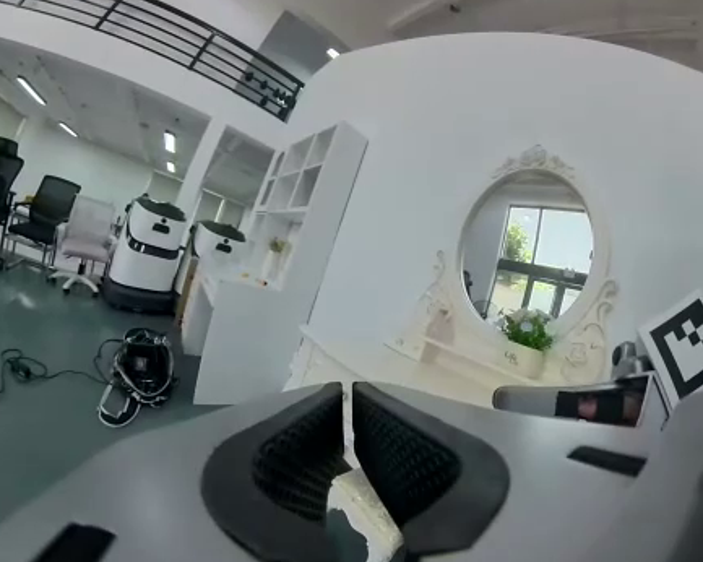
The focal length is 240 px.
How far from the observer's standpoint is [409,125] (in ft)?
4.089

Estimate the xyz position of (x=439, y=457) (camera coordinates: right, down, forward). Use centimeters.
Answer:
(2.4, 4.9, 5.8)

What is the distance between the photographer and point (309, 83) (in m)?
2.991

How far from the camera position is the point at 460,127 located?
991 mm

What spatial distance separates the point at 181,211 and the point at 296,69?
317.4cm

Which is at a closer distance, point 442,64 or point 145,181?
point 442,64

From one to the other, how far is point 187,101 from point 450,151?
10.563 feet

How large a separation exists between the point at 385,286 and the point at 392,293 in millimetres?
54

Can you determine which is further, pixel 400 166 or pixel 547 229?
pixel 400 166

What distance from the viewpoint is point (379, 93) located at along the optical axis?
5.126 ft

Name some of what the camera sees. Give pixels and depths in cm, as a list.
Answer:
- dressing table (432, 356): 81.3 cm

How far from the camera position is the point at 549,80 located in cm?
67.6

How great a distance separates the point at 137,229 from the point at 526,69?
293.5 centimetres

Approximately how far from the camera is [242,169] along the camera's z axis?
3.891 m

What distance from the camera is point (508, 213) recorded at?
2.581 ft

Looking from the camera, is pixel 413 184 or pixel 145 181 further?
pixel 145 181

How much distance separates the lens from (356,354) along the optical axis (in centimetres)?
69.7

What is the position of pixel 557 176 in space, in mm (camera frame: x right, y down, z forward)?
(685, -336, 632)
